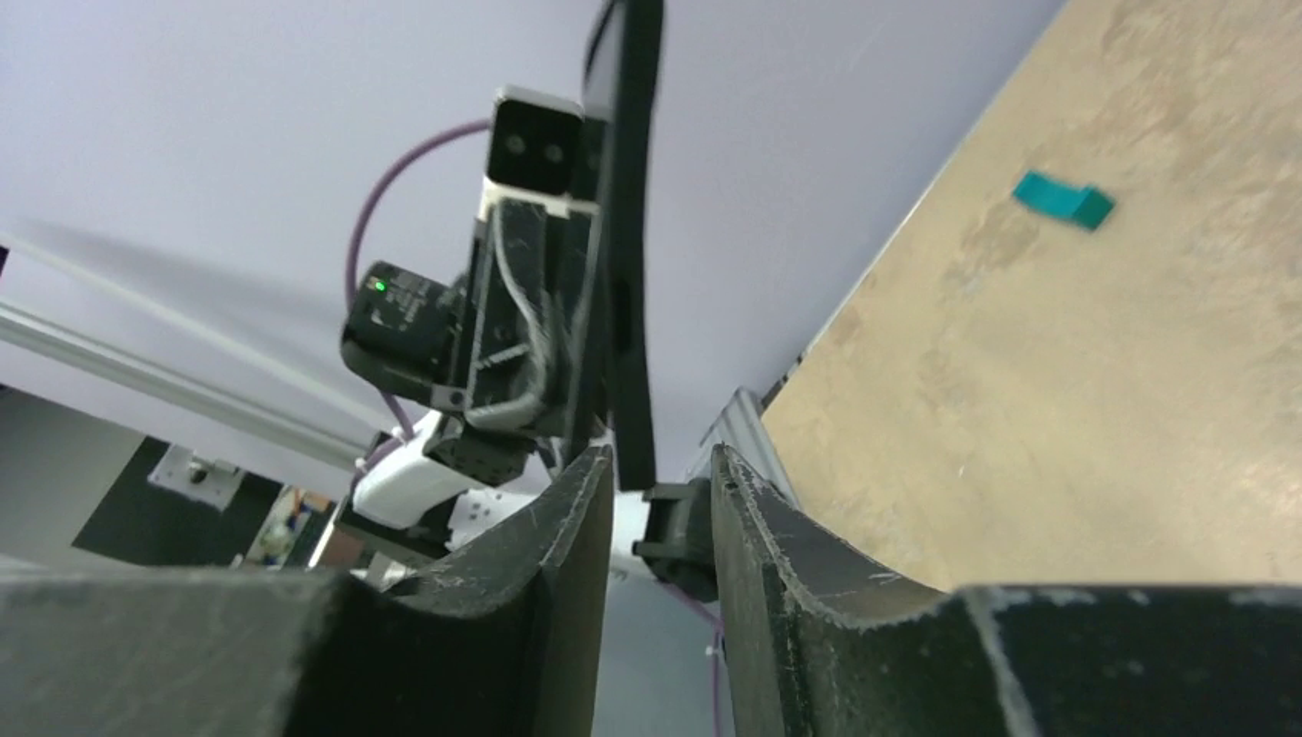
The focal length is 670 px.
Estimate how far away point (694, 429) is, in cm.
90.3
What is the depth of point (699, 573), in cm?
52.9
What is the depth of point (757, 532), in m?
0.10
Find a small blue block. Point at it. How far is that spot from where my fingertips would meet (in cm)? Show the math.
Where the fingertips would meet: at (654, 495), depth ≈ 14.8 cm
Small blue block: at (1060, 200), depth ≈ 49.7 cm
Ahead = object depth − fingertip depth = 49.7 − 14.8 = 34.9 cm
Right of the fingertips ≈ 30.1 cm
Down from the fingertips ≈ -16.0 cm
Total distance = √(ahead² + right² + down²) = √(34.9² + 30.1² + (-16.0)²) = 48.8 cm
